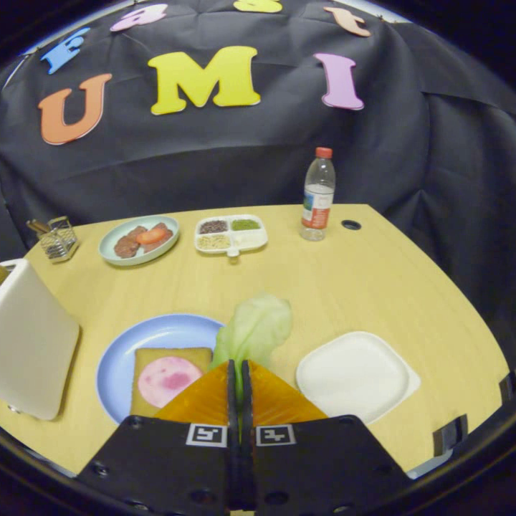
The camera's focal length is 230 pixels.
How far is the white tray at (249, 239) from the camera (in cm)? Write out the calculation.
True size ≈ 16.3 cm
Edge pixels: (194, 239), (266, 232)
Apparent size = √((266 - 194)² + (239 - 232)²) = 72 px
Depth = focal length × true size / apparent size = 230 × 16.3 / 72 = 52.1 cm
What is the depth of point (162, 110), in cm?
55.6
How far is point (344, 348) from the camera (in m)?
0.271
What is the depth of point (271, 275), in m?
0.422
